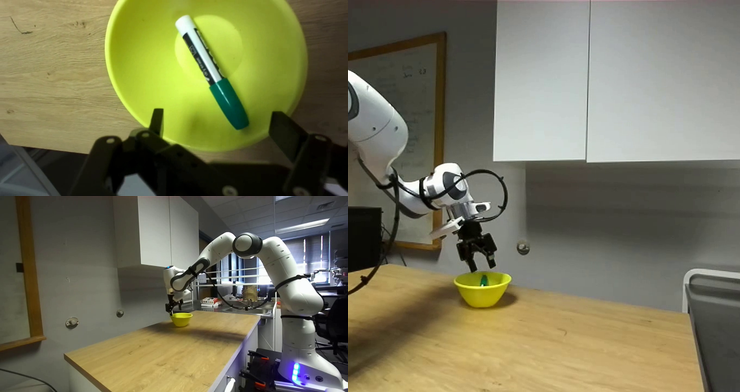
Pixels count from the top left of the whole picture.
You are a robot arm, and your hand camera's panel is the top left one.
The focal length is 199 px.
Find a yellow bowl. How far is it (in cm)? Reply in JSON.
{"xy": [135, 67], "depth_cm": 21.8}
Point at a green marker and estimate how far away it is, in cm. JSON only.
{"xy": [211, 70], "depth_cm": 21.4}
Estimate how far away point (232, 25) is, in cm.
20.4
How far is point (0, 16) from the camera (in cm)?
31.0
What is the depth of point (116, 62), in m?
0.202
